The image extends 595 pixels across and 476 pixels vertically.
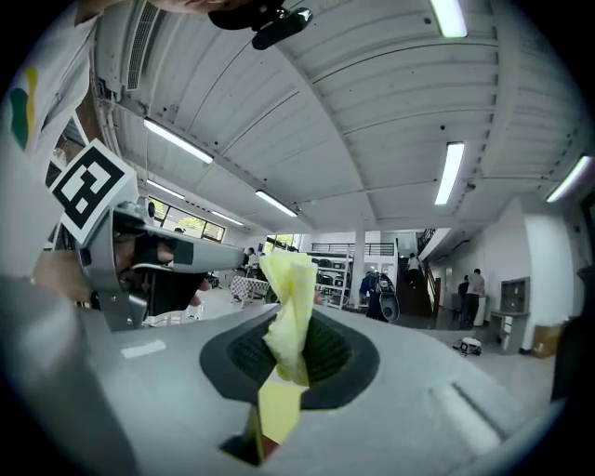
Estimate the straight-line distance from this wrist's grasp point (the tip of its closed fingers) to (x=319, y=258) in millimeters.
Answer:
3664

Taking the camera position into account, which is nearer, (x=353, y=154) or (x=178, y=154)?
(x=353, y=154)

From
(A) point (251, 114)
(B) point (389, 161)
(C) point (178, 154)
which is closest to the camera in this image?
(A) point (251, 114)

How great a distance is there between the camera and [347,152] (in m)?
1.510

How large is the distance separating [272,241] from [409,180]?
5208 mm

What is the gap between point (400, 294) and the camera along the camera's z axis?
4396 millimetres

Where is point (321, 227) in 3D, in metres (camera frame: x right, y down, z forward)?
(0.788, -0.227, 4.238)

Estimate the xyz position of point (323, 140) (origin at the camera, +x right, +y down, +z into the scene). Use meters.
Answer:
(0.373, -1.229, 1.615)

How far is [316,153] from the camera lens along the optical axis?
6.081 feet

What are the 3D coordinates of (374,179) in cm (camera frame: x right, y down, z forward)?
(131.2, -91.5, 207.2)

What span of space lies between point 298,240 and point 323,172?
4.482m

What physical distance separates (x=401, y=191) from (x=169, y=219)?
6.764m

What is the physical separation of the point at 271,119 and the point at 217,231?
195.64 inches

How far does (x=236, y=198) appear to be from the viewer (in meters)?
3.533

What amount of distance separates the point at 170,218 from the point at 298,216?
466.5 centimetres

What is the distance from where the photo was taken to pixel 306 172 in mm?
2274

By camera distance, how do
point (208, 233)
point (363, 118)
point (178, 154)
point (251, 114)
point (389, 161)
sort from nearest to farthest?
point (363, 118) < point (251, 114) < point (389, 161) < point (178, 154) < point (208, 233)

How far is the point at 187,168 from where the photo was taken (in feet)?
8.176

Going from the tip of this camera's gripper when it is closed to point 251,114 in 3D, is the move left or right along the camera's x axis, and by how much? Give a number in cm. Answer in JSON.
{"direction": "left", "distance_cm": 53.4}

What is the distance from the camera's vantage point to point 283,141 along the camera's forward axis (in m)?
1.745

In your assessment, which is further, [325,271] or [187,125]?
[325,271]

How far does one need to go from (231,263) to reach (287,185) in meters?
2.801

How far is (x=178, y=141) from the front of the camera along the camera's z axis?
1406 millimetres

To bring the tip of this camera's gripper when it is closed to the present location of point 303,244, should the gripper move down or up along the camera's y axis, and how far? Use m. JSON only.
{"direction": "down", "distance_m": 0.423}

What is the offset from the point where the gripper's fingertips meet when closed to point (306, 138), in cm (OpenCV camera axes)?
(15.0, -132.4, 152.0)

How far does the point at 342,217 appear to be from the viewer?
3566 millimetres
